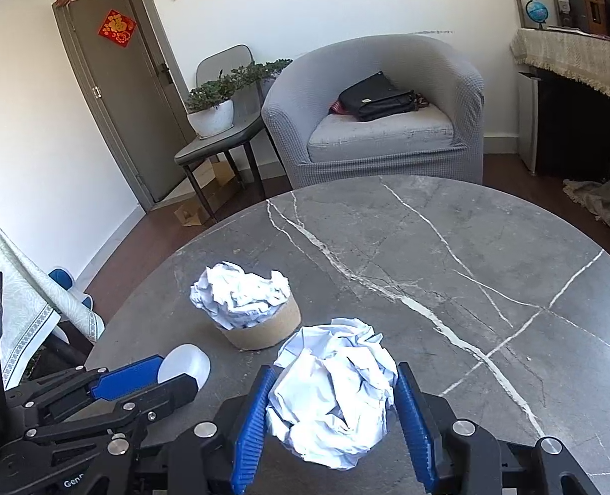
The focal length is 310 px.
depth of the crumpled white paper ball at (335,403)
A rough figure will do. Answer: I'd say 3 in.
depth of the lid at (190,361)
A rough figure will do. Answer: I'd say 7 in.
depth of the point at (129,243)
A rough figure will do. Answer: I'd say 75 in.
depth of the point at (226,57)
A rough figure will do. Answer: I'd say 52 in.
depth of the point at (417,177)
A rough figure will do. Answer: I'd say 12 in.
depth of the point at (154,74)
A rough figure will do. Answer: I'd say 84 in.
